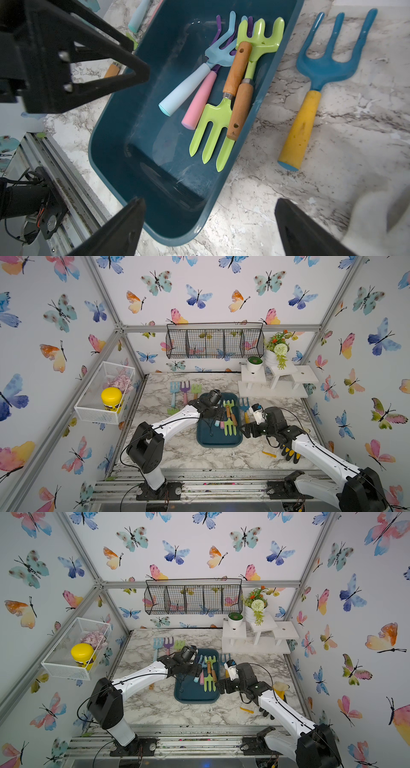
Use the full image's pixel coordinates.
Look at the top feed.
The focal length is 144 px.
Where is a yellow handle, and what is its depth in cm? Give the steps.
Position in the image: (310, 99)
Opposite edges: (287, 169), (314, 90)
Span in pixels = √((314 - 287)² + (169 - 90)²) = 83 px
Actual span ≈ 10.2 cm
Depth = focal length · actual span / span in pixels = 144 · 10.2 / 83 = 17.7 cm
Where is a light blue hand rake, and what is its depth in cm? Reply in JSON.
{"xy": [190, 86], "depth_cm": 22.3}
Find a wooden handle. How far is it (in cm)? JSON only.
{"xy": [243, 55], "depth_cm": 21.3}
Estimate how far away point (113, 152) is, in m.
0.271
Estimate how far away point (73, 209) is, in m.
0.325
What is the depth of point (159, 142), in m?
0.276
